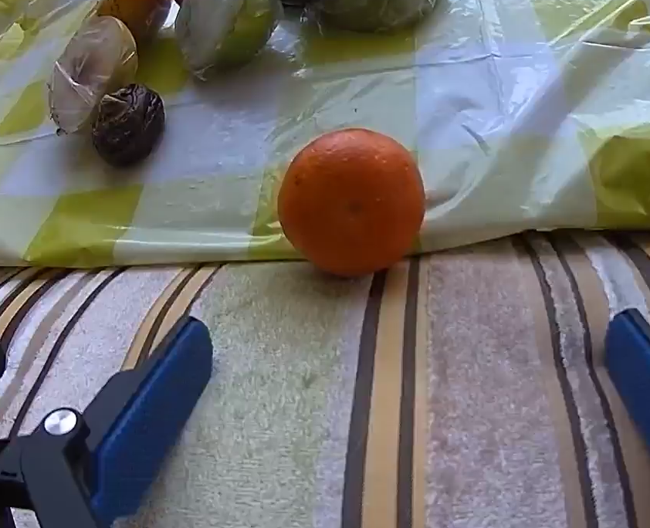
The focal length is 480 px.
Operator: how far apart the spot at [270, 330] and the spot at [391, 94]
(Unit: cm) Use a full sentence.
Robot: The Euclidean distance from the spot at [270, 330] to the spot at [391, 94] measures 10.0 centimetres.
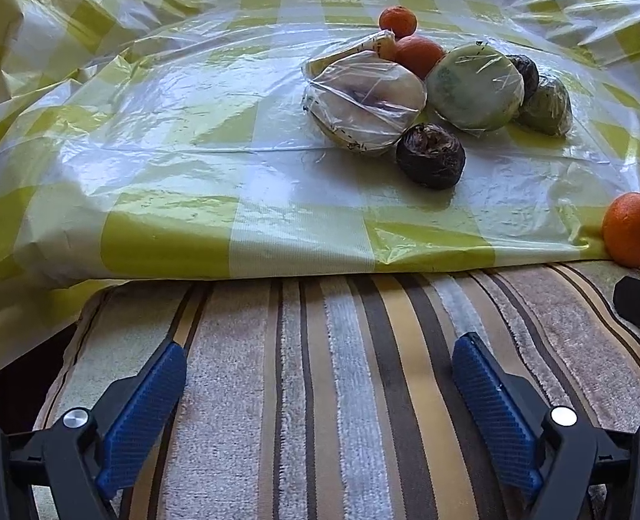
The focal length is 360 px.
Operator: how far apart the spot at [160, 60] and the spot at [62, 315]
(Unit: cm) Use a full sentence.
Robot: The Euclidean distance from the spot at [160, 60] to the spot at [62, 315] measures 24.6 centimetres.
